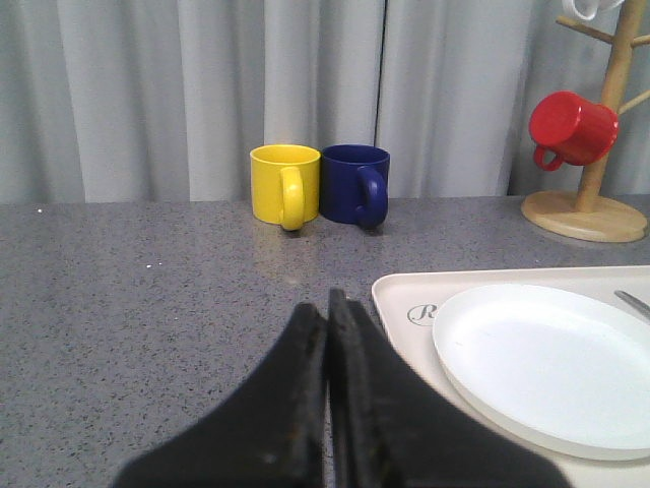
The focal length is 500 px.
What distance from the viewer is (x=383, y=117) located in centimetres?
66.8

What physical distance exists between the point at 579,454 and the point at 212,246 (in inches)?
15.78

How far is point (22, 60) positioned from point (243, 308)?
451 mm

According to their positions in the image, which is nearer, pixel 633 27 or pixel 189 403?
pixel 189 403

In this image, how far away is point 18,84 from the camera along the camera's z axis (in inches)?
25.04

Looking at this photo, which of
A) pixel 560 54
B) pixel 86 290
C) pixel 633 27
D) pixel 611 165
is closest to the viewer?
pixel 86 290

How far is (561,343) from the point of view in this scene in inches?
16.35

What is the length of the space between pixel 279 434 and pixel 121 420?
0.311m

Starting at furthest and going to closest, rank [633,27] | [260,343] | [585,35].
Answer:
1. [585,35]
2. [633,27]
3. [260,343]

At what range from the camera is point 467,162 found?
712 mm

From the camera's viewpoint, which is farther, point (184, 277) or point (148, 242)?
point (148, 242)

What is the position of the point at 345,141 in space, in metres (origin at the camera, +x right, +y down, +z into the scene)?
(0.027, -0.109, 0.684)

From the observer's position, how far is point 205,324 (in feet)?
1.401

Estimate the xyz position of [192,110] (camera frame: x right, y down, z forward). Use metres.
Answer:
(-0.171, -0.142, 0.640)

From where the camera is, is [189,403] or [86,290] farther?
[86,290]

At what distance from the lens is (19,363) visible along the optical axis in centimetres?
37.9

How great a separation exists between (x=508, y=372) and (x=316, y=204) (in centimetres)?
32.8

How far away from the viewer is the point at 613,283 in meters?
0.505

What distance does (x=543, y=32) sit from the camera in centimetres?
65.4

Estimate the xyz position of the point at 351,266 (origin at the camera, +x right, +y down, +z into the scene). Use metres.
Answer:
(0.028, 0.048, 0.529)

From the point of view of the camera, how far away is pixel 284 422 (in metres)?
0.068

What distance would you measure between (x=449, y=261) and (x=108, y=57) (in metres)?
0.475

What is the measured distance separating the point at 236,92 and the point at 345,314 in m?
0.588
